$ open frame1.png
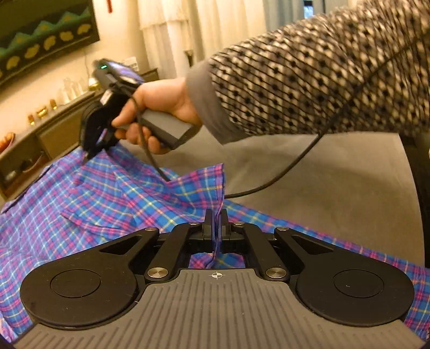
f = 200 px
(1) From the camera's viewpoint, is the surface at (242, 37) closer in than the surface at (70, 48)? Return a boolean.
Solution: False
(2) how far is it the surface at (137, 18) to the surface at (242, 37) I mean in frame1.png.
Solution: 1.19 metres.
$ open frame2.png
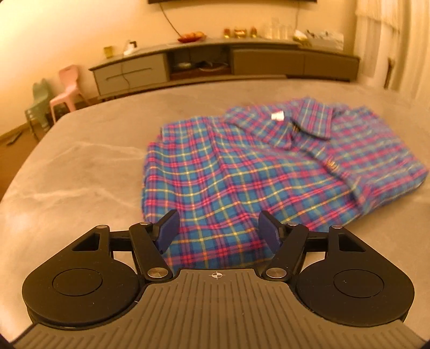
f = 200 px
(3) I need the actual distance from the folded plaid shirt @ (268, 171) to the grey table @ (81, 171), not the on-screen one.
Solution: 0.27 metres.
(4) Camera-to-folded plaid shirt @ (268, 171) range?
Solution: 0.21 metres.
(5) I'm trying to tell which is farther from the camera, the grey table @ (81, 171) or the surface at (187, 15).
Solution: The surface at (187, 15).
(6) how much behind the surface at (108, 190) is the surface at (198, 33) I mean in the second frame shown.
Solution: 1.15 metres.
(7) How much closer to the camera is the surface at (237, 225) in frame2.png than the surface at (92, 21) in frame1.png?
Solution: 0.99 metres.
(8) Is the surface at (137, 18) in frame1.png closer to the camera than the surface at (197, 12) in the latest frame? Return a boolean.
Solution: False
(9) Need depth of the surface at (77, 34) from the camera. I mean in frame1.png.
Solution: 1.10 metres.
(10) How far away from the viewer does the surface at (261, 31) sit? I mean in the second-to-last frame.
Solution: 1.51 metres.
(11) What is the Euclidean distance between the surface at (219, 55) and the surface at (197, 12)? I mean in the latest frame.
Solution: 0.47 metres.
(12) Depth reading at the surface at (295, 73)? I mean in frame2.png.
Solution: 1.45 metres.
